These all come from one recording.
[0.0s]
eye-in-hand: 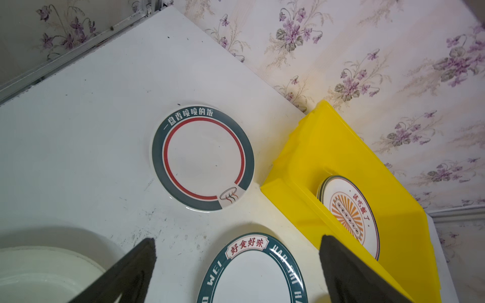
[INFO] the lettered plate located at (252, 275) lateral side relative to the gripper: right
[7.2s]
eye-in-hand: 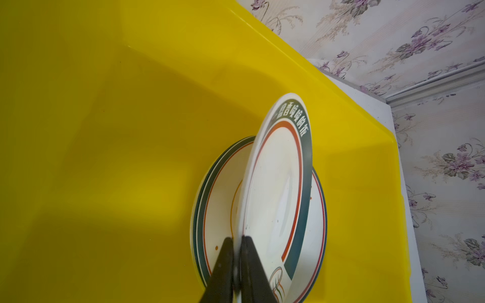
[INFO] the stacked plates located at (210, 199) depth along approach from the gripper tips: 6 cm
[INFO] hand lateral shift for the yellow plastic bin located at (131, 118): left: 10 cm
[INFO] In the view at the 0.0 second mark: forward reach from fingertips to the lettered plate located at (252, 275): 9 cm
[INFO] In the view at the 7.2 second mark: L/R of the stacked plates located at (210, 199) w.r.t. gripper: left
